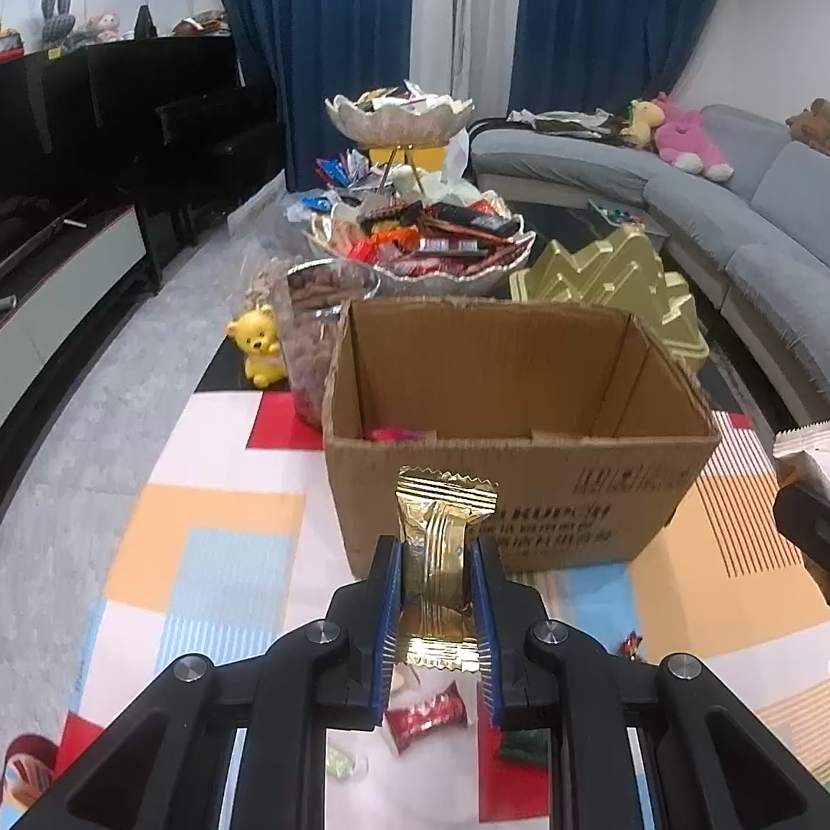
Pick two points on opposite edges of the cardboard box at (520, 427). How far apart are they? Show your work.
Real span ≈ 20.1 cm
Endpoints: (517, 303), (525, 570)
Span in pixels = √((525 - 517)² + (570 - 303)²) = 267 px
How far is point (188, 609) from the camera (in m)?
0.294
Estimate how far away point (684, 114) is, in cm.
170.2
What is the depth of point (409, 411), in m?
0.389
